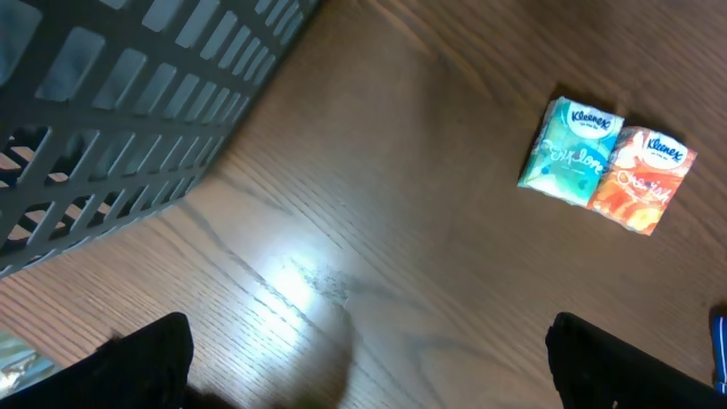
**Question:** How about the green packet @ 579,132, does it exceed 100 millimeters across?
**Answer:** no

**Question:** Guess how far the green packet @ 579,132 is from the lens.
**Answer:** 0.281 meters

